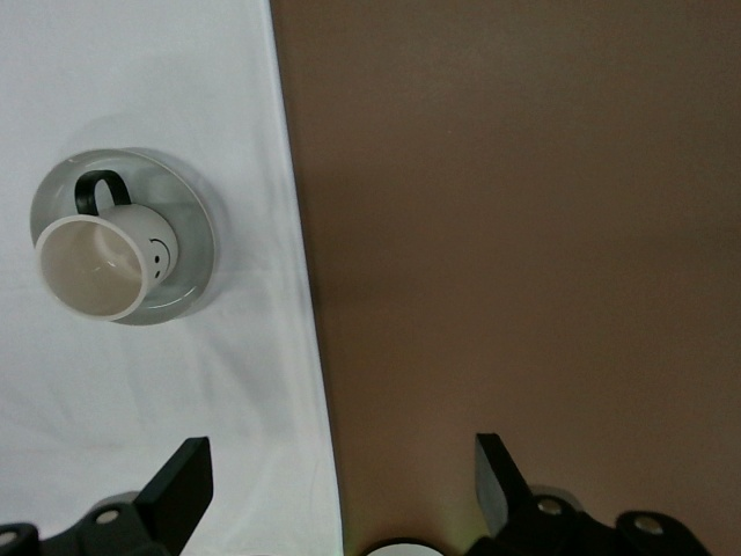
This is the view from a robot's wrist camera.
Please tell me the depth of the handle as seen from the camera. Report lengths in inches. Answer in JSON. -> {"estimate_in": 14.8}
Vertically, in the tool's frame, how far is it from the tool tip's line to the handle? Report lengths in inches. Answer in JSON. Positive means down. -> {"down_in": -3.9}
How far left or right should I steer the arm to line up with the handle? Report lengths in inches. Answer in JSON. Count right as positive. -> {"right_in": -9.1}
